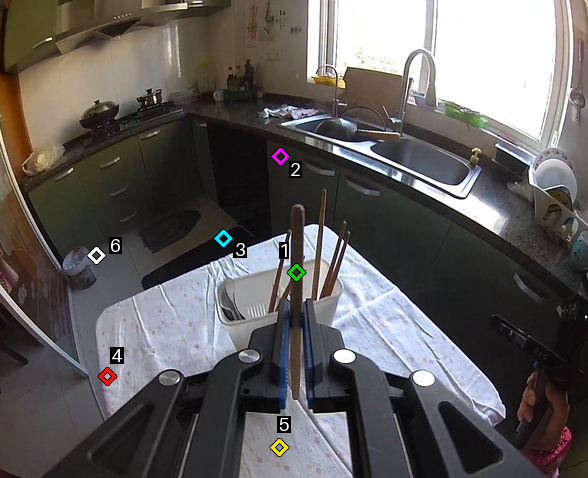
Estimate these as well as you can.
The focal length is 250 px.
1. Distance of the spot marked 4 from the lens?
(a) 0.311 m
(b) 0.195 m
(a) 0.311 m
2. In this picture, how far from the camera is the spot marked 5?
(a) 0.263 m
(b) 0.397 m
(a) 0.263 m
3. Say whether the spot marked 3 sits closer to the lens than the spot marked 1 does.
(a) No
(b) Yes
(a) No
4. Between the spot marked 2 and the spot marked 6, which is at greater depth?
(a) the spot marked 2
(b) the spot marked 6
(b) the spot marked 6
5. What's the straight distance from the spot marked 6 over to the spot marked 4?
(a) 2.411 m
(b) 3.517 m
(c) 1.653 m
(c) 1.653 m
